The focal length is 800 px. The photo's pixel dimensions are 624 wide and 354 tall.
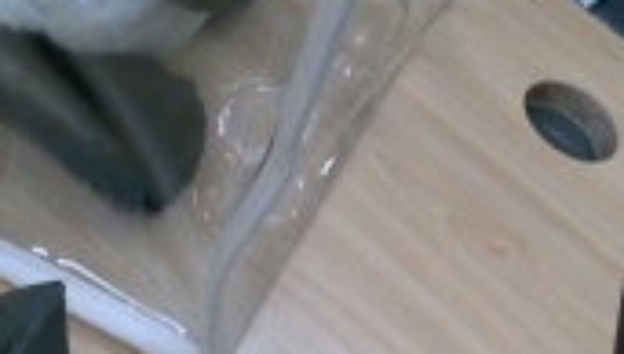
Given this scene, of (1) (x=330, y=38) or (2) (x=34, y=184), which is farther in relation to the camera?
(2) (x=34, y=184)

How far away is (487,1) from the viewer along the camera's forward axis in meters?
0.42

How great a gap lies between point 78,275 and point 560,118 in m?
0.26

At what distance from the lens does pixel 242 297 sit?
26.7 cm

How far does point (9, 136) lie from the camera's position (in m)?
0.28

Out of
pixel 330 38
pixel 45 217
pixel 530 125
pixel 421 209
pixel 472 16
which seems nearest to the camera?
pixel 330 38

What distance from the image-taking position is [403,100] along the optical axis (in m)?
0.35

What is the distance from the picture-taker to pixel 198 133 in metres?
0.26

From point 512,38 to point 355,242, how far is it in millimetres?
165

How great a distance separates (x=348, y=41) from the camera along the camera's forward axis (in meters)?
0.37

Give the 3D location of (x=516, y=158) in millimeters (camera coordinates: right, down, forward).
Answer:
(89, -7, 354)

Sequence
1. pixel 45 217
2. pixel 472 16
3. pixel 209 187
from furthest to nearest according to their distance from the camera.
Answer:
pixel 472 16
pixel 209 187
pixel 45 217

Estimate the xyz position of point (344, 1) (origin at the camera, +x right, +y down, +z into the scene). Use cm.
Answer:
(0.6, -3.1, 14.6)

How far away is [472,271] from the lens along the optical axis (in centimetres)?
30.6

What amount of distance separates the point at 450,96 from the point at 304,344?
0.495 feet

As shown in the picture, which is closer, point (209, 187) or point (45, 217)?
point (45, 217)

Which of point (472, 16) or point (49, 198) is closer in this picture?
point (49, 198)

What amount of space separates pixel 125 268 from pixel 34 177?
0.151 feet

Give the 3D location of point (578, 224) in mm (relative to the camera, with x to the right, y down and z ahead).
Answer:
(113, 21, 341)

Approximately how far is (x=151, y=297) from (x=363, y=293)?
0.250 ft

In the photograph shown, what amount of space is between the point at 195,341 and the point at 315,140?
0.342ft

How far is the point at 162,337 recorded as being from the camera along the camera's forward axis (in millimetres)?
242

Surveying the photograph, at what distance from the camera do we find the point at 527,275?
314 mm
